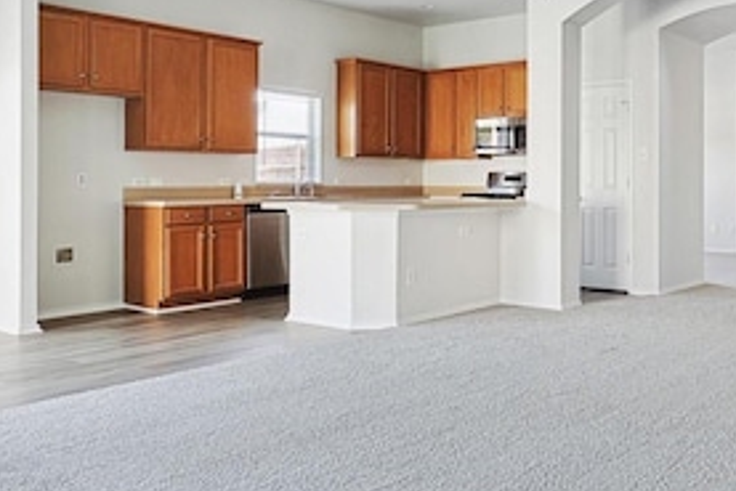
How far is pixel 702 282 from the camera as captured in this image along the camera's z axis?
8514 millimetres

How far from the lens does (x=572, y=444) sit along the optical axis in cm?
344

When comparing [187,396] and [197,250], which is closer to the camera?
[187,396]

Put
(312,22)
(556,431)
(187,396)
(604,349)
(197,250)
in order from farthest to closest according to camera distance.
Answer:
(312,22)
(197,250)
(604,349)
(187,396)
(556,431)

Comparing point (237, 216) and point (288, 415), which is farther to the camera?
point (237, 216)

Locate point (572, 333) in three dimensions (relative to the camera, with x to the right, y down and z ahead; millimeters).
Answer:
(1424, 601, 5824)

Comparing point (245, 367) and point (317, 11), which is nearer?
point (245, 367)

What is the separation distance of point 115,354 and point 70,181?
2.20 m

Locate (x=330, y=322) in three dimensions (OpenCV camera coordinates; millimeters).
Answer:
(-259, 569, 6540)

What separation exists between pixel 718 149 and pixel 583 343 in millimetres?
8100

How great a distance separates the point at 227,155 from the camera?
8250 millimetres

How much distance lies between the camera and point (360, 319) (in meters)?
6.39

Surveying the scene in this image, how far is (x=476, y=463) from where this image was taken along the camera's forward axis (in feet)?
10.7

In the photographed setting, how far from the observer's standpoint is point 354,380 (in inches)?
182

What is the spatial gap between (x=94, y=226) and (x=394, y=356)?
3349mm

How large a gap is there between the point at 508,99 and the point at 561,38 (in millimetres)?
2247

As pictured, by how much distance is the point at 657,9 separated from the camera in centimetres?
766

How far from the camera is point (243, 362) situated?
5161 mm

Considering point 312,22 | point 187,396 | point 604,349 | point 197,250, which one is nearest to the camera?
point 187,396

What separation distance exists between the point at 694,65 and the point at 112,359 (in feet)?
20.3

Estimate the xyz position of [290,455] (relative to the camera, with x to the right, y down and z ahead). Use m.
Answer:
(-0.29, 0.81, 3.44)

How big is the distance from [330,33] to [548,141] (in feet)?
10.6

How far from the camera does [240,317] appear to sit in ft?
22.9
